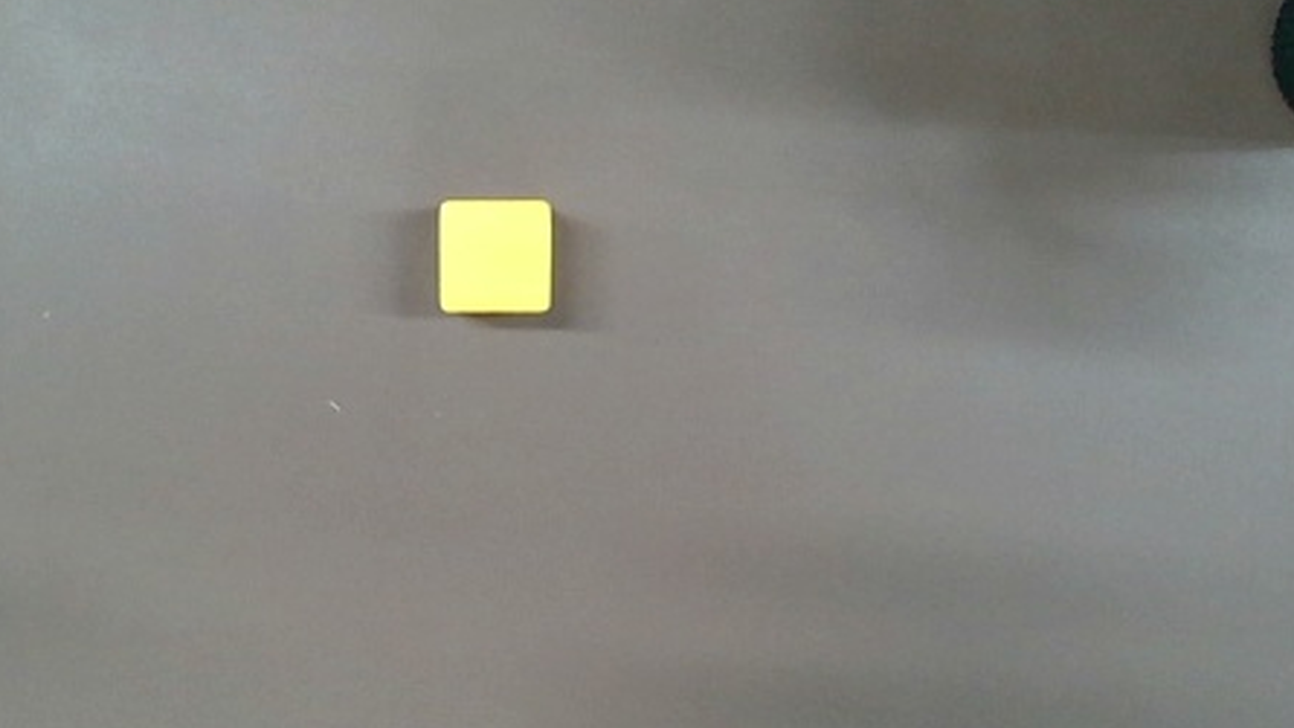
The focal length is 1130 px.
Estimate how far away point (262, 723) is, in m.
0.593
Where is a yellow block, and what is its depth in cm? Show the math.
Location: (497, 242)
Endpoints: (439, 256), (549, 256)
Span in the image = 549 − 439 = 110 px
Real span ≈ 4.9 cm
Distance from the camera = focal length × real span / span in the image = 1130 × 4.9 / 110 = 50.3 cm
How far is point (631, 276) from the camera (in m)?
0.556
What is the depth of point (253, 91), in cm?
54.3
